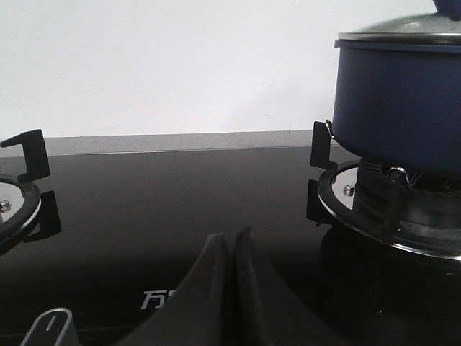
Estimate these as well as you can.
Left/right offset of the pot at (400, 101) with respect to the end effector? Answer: 0.114 meters right
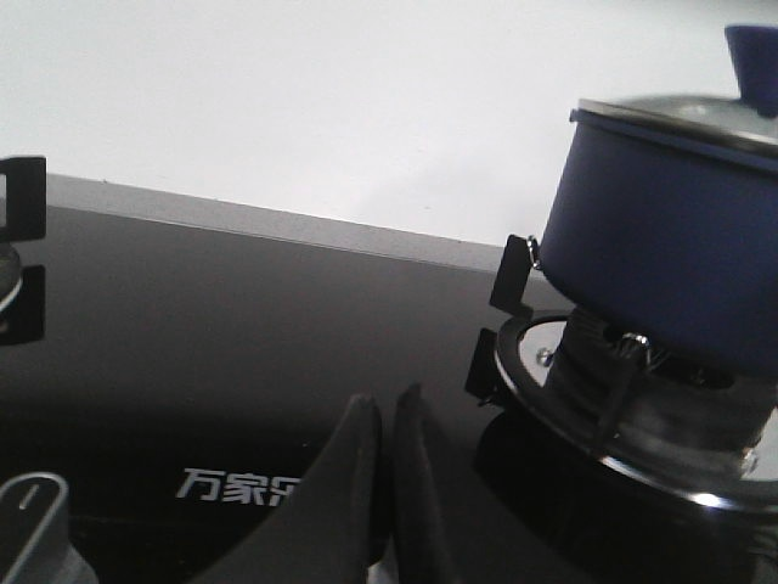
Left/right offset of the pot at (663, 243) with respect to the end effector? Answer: 0.113 meters right
